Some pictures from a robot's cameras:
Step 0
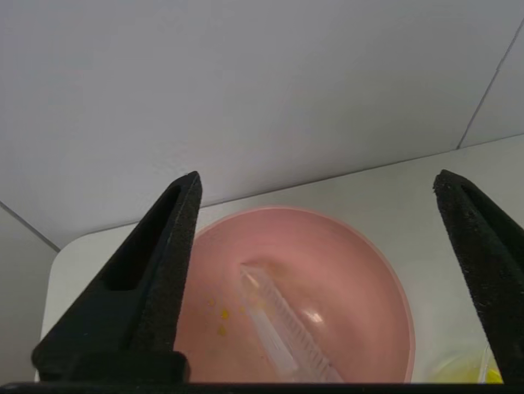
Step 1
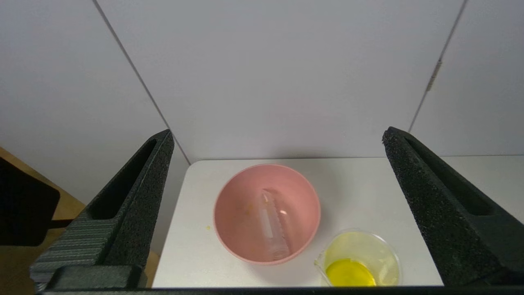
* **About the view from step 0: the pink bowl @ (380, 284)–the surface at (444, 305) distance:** 10.0 cm
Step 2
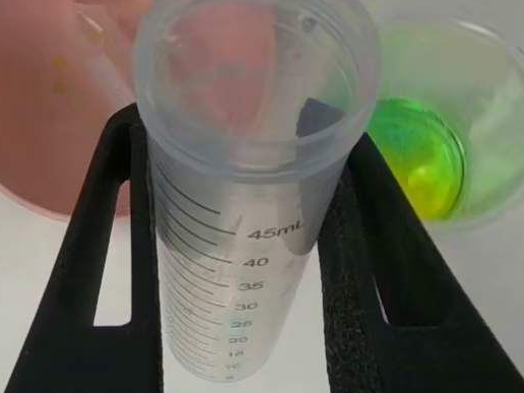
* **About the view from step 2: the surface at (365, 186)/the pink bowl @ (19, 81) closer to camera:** the surface at (365, 186)
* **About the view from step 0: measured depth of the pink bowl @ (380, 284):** 21.1 cm
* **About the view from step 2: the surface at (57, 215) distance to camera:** 29.0 cm
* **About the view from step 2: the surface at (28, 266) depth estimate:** 35.5 cm
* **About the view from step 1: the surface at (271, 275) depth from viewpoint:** 39.0 cm
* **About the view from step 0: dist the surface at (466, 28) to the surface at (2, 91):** 29.5 cm
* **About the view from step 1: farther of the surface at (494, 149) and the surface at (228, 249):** the surface at (494, 149)
